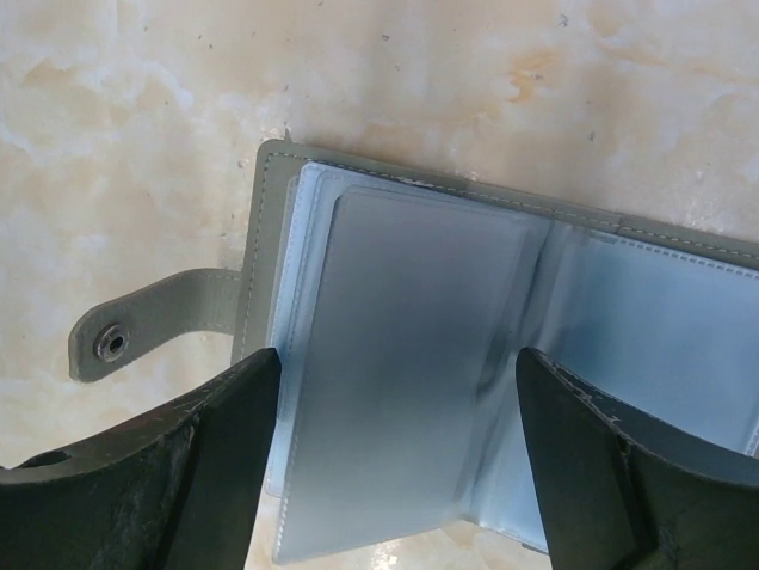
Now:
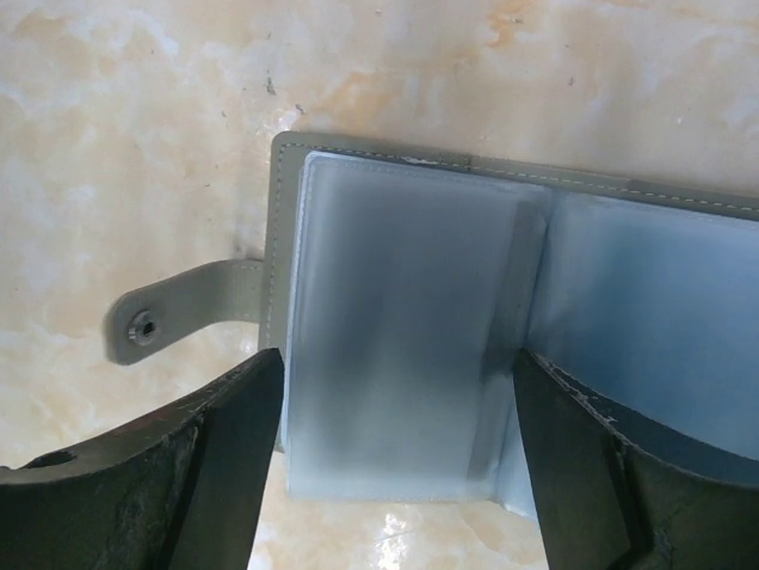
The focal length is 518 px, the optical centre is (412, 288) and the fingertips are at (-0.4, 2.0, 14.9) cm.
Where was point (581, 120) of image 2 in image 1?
[601, 173]
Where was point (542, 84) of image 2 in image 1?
[562, 138]
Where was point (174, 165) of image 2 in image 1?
[189, 215]
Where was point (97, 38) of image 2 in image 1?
[109, 89]
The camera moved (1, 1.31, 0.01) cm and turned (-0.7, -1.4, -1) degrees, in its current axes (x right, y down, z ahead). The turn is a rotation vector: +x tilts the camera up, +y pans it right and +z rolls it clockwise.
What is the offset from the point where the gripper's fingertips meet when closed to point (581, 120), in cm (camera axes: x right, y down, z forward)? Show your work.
In image 1: (601, 173)
Lens distortion: small
Without the rotation = (601, 173) rotated by (0.7, 1.4, 1) degrees = (618, 169)
Disparity in y = 169 - 120 = 49 px
Pixels from centre = 169 - 288 = -119 px
Depth = (focal length * move down - pixels from centre * move ahead) / disparity = (518 * 1.31 - (-119) * 0.01) / 49 = (678.58 - (-1.19)) / 49 = 679.77 / 49 = 13.9 cm
Right of the camera = (x - centre x) * depth / focal length = (581 - 412) * 13.9 / 518 = 4.5 cm
Down from the camera = (y - centre y) * depth / focal length = (120 - 288) * 13.9 / 518 = -4.5 cm
Offset = (right, down, depth) - fingertips = (4.5, -4.5, 13.9) - (-0.4, 2.0, 14.9) = (4.9, -6.5, -1.0) cm
Between the fingers? no
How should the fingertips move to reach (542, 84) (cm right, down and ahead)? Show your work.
In image 1: (562, 138)
Lens distortion: small
Without the rotation = (562, 138) rotated by (0.7, 1.4, 1) degrees = (579, 133)
Disparity in y = 133 - 84 = 49 px
Pixels from centre = 133 - 288 = -155 px
Depth = (focal length * move down - pixels from centre * move ahead) / disparity = (518 * 1.31 - (-155) * 0.01) / 49 = (678.58 - (-1.55)) / 49 = 680.13 / 49 = 13.9 cm
Right of the camera = (x - centre x) * depth / focal length = (542 - 412) * 13.9 / 518 = 3.5 cm
Down from the camera = (y - centre y) * depth / focal length = (84 - 288) * 13.9 / 518 = -5.5 cm
Offset = (right, down, depth) - fingertips = (3.5, -5.5, 13.9) - (-0.4, 2.0, 14.9) = (3.9, -7.5, -1.0) cm
Between the fingers? no
